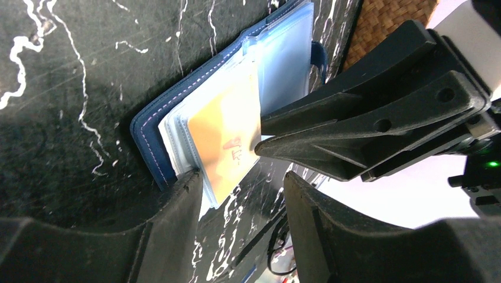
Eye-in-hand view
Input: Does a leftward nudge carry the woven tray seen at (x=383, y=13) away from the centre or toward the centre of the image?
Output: Toward the centre.
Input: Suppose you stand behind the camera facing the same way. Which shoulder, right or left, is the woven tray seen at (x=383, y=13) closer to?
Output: Right.
